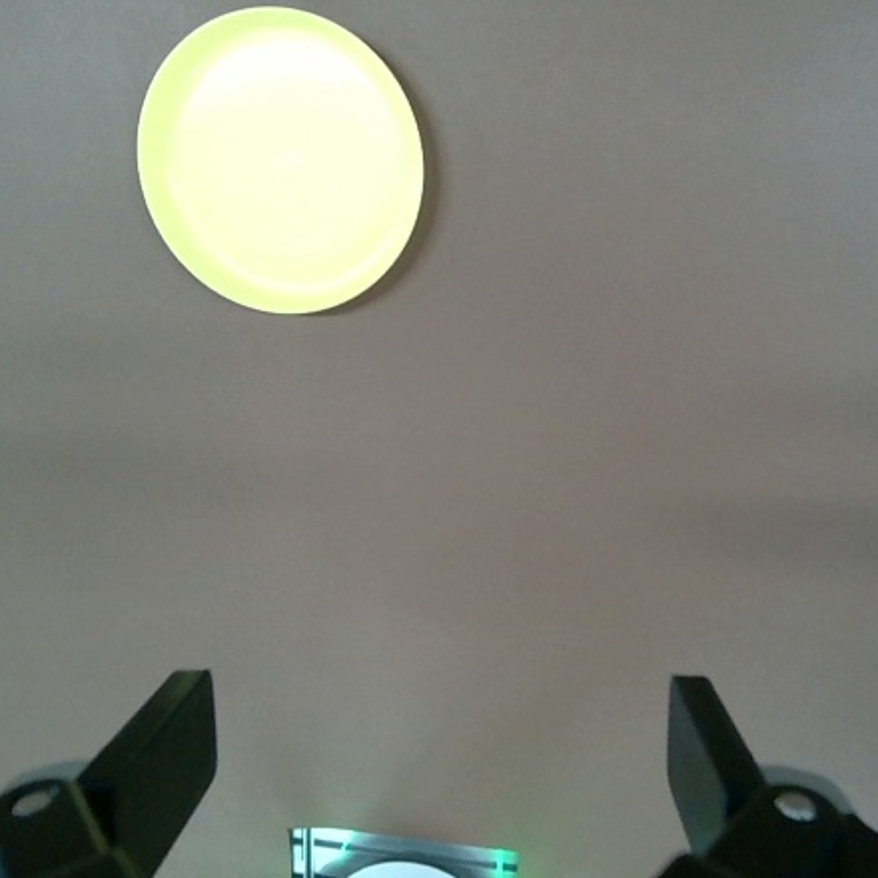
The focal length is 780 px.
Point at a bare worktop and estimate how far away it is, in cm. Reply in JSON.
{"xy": [757, 332], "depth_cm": 50.5}
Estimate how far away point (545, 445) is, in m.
0.54
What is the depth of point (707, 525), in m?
0.55
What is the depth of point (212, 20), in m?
0.47
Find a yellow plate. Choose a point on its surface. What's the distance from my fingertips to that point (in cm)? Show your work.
Where the fingertips would meet: pixel (451, 695), depth ≈ 16.4 cm
Yellow plate: pixel (280, 160), depth ≈ 49.7 cm
Forward = object depth - fingertip depth = 49.7 - 16.4 = 33.3 cm
Right of the fingertips ≈ -13.2 cm
Down from the fingertips ≈ -22.4 cm
Straight-line distance = sqrt(forward^2 + right^2 + down^2) = sqrt(33.3^2 + (-13.2)^2 + (-22.4)^2) = 42.2 cm
